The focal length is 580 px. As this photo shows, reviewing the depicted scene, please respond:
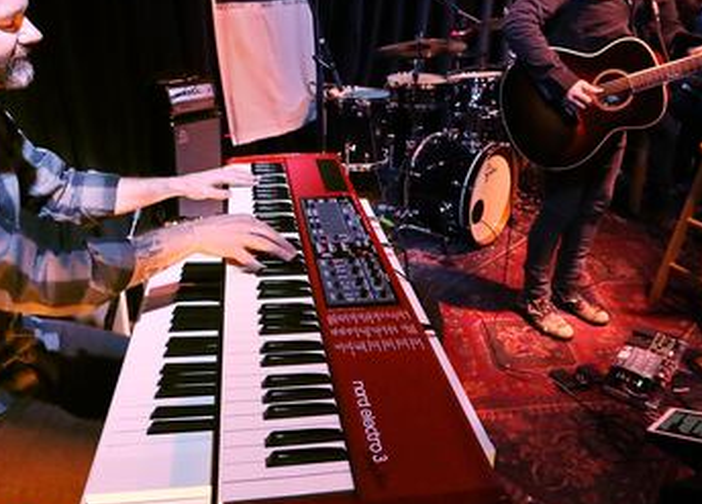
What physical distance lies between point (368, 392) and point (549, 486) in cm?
149

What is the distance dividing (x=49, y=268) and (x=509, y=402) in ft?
6.99

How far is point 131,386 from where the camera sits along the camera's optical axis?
3.83ft

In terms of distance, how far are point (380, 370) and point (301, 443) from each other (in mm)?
234

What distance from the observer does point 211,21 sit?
12.0 ft

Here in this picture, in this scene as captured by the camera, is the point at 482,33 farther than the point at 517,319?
Yes

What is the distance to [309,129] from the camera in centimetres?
467

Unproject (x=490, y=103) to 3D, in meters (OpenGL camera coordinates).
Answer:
(1.06, 1.15, -4.44)

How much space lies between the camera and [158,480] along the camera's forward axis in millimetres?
945

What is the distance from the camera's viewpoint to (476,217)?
13.4ft

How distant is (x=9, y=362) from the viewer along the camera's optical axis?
1.38 m

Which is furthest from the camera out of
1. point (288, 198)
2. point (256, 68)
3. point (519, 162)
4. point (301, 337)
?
point (519, 162)

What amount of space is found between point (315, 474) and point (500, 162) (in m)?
3.46

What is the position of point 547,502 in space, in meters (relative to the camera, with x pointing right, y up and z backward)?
(0.68, -0.87, -2.24)

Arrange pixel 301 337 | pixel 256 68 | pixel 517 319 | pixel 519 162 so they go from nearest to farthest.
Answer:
pixel 301 337 → pixel 517 319 → pixel 256 68 → pixel 519 162

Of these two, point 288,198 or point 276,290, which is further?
point 288,198

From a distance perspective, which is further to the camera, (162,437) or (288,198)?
(288,198)

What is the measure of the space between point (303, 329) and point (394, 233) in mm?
1381

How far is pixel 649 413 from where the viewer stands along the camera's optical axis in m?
2.71

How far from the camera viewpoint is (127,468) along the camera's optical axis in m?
0.96

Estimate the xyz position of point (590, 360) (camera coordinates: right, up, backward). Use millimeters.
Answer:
(1146, -506, -3024)

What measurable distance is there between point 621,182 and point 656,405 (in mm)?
2711

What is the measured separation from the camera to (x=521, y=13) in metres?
2.55
